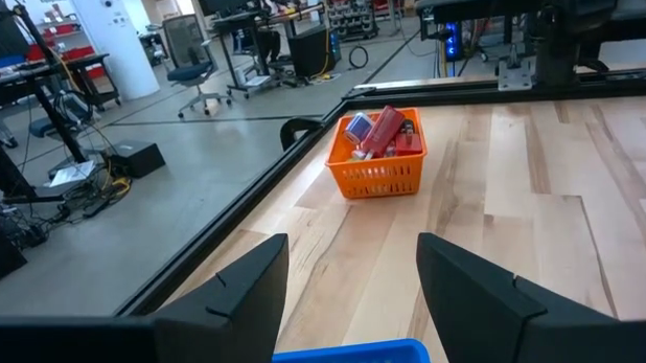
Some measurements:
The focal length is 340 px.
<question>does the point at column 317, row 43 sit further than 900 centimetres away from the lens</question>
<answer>No</answer>
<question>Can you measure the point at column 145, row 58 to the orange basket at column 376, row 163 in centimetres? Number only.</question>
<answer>575</answer>
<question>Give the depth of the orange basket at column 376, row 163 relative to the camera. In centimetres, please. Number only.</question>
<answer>38</answer>
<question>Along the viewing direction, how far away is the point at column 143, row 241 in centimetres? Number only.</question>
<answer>201</answer>
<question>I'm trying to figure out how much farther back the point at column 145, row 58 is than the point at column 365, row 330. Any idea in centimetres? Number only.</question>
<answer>483</answer>
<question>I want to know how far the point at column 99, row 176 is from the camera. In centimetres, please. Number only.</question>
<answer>293</answer>
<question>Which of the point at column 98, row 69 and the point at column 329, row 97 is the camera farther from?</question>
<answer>point at column 98, row 69</answer>
